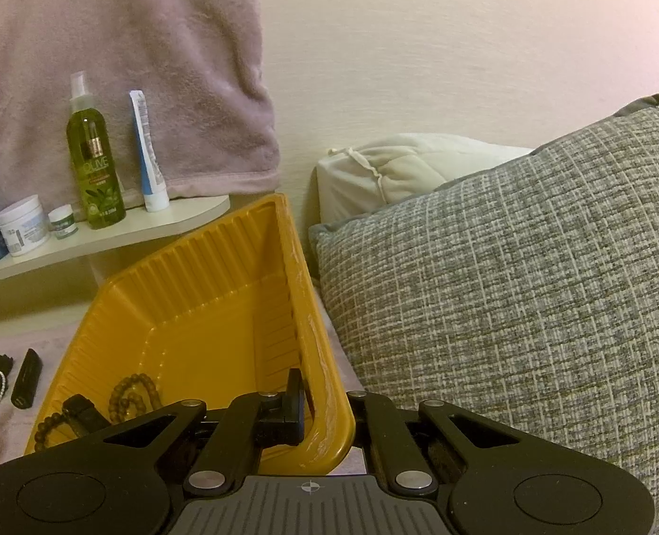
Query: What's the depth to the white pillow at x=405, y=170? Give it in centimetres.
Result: 33.2 centimetres
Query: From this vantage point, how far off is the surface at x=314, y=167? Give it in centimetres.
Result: 44.3 centimetres
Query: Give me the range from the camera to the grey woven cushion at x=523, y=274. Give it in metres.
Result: 0.191 metres
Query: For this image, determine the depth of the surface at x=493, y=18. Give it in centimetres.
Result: 38.6 centimetres
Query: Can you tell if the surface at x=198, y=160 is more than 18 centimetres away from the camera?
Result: yes
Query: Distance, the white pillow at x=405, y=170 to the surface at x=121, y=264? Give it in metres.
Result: 0.324 metres
